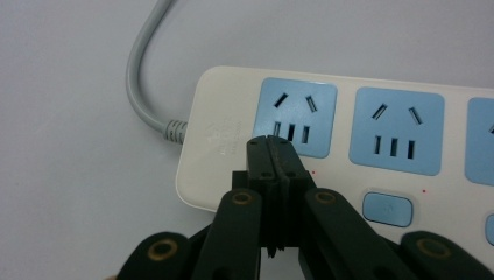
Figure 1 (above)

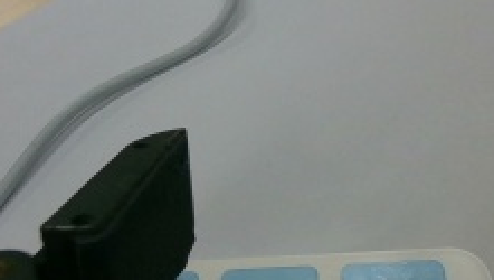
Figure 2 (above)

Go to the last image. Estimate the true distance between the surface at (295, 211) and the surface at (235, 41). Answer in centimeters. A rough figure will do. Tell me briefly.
It's about 13 centimeters.

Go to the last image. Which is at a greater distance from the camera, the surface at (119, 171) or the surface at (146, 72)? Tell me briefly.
The surface at (146, 72) is the more distant one.

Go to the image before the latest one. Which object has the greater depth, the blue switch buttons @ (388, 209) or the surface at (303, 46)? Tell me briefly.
The surface at (303, 46), I'd say.

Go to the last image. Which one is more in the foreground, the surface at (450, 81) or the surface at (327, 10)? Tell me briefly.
It looks like the surface at (450, 81) is nearer.

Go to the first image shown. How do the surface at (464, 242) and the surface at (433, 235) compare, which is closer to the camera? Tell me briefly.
The surface at (433, 235), I think.

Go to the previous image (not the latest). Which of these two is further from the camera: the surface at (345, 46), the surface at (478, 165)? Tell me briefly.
That's the surface at (345, 46).

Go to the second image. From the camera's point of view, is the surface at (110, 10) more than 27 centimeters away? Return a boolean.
true

